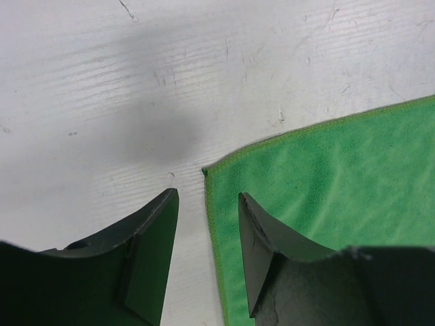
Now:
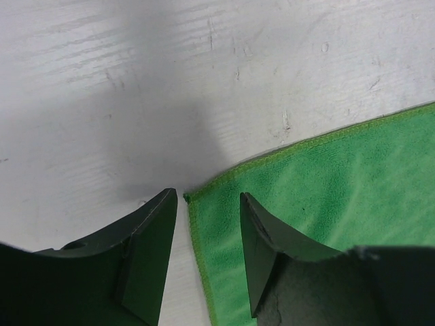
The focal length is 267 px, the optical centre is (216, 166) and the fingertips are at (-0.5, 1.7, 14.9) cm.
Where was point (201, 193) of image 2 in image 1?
[216, 168]
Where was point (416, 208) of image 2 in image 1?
[389, 194]
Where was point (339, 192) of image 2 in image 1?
[324, 173]
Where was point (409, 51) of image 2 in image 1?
[369, 66]
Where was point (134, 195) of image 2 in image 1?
[165, 168]
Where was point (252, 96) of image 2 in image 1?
[255, 94]
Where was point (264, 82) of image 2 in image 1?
[264, 84]
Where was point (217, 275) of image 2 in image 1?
[226, 243]
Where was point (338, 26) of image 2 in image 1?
[316, 46]
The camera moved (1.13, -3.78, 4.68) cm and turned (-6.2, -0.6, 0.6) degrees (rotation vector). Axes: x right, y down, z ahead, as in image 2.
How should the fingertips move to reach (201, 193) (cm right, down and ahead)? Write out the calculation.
Match in image 1: (216, 168)
Lens distortion: small
Corrected for the turn = (216, 168) rotated by (6.2, 0.6, -0.6) degrees = (219, 139)
Parallax in y = 139 - 193 = -54 px
Pixels from centre = 139 - 166 = -27 px
Depth = (focal length * move down - pixels from centre * move ahead) / parallax = (267 * (-3.78) - (-27) * 4.68) / (-54) = (-1009.26 - (-126.36)) / (-54) = -882.9 / (-54) = 16.3 cm
Right of the camera = (x - centre x) * depth / focal length = (201 - 216) * 16.3 / 267 = -0.9 cm
Down from the camera = (y - centre y) * depth / focal length = (193 - 166) * 16.3 / 267 = 1.6 cm
From the fingertips = (right, down, depth) - fingertips = (-0.9, 1.6, 16.3) - (-0.5, 1.7, 14.9) = (-0.4, -0.1, 1.4) cm
If I closed now, would that point be between the fingertips? maybe
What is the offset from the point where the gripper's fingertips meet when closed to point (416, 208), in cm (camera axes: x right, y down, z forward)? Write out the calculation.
Match in image 1: (389, 194)
Lens distortion: small
Corrected for the turn = (389, 194) rotated by (6.2, 0.6, -0.6) degrees = (392, 163)
Parallax in y = 163 - 208 = -45 px
Pixels from centre = 163 - 166 = -3 px
Depth = (focal length * move down - pixels from centre * move ahead) / parallax = (267 * (-3.78) - (-3) * 4.68) / (-45) = (-1009.26 - (-14.04)) / (-45) = -995.22 / (-45) = 22.1 cm
Right of the camera ~ 16.8 cm
Down from the camera ~ 3.5 cm
From the fingertips = (right, down, depth) - fingertips = (16.8, 3.5, 22.1) - (-0.5, 1.7, 14.9) = (17.3, 1.8, 7.2) cm
If I closed now, would that point be between the fingertips? no
